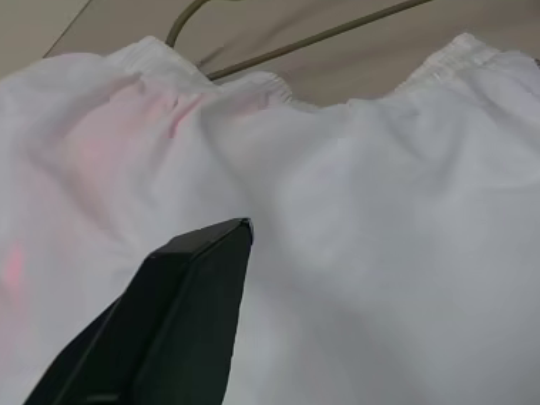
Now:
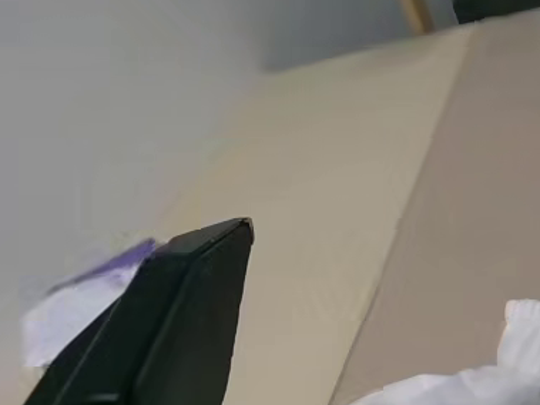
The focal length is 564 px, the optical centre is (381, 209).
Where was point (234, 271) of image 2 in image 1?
on the gripper
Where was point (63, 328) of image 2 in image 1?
out of view
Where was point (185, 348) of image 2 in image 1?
on the gripper
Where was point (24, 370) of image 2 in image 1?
out of view
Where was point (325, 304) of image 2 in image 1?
out of view
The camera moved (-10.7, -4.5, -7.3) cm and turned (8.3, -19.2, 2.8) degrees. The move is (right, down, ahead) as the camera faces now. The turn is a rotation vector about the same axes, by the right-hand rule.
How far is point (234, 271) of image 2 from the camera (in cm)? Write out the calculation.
Same point in image 1: it moves with the camera, so can't triangulate
Estimated depth ≈ 9.3 cm
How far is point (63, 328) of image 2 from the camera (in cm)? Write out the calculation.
Same point in image 1: out of view, so can't triangulate
Estimated depth ≈ 48.6 cm
